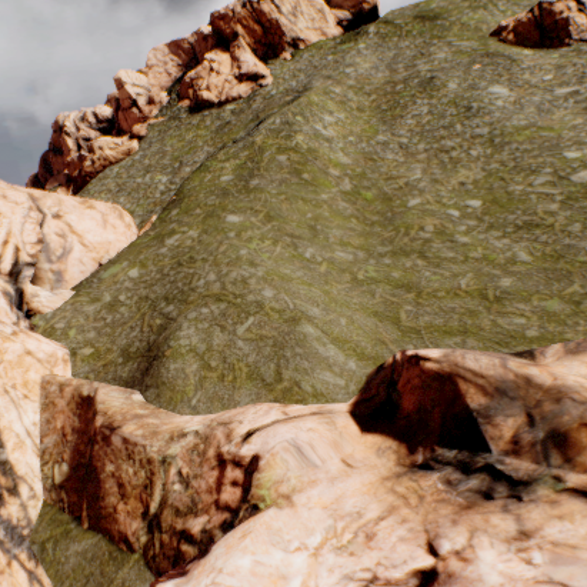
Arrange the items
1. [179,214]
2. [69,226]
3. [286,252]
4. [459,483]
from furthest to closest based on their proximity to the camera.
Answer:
[179,214] → [69,226] → [286,252] → [459,483]

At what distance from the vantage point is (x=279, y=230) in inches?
1079

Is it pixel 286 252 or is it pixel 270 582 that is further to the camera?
pixel 286 252

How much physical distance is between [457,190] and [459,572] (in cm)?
2700

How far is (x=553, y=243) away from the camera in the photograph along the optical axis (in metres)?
24.3

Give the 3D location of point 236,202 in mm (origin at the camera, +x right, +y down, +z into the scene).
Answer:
(-3991, -6036, 31020)

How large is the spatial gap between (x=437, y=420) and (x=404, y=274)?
12.0 m

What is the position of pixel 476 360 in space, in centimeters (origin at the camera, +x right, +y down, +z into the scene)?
(509, 196, 1362)

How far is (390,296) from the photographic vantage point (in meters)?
22.6

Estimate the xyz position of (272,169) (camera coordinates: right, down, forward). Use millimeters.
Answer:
(-1817, -9154, 35119)

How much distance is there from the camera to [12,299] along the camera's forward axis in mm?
21884

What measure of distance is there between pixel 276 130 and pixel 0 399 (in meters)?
31.3

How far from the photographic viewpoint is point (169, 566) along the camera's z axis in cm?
1144

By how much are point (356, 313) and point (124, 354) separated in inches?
419

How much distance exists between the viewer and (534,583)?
7.64 m

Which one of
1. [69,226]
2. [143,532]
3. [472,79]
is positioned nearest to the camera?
[143,532]

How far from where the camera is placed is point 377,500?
11193 millimetres

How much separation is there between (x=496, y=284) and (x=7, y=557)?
21679 millimetres

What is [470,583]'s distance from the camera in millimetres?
8102

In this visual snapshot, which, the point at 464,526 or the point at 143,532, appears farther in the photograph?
the point at 143,532

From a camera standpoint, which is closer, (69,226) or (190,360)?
(190,360)

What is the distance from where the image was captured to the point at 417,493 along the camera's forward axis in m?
11.1

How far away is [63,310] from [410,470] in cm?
2021
